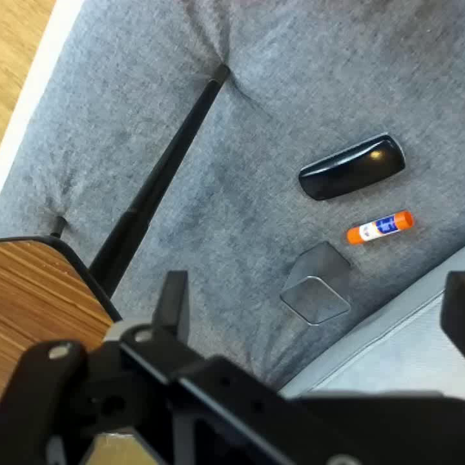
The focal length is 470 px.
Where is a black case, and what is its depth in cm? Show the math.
Pixel: (352, 167)
Edges: (302, 190), (401, 149)
Size in pixels = √((401 − 302)² + (190 − 149)²) = 107 px
True size ≈ 15.6 cm
Depth = focal length × true size / size in pixels = 470 × 15.6 / 107 = 68.5 cm
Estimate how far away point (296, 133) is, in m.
0.707
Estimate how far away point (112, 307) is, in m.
0.339
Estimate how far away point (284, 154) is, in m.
0.730
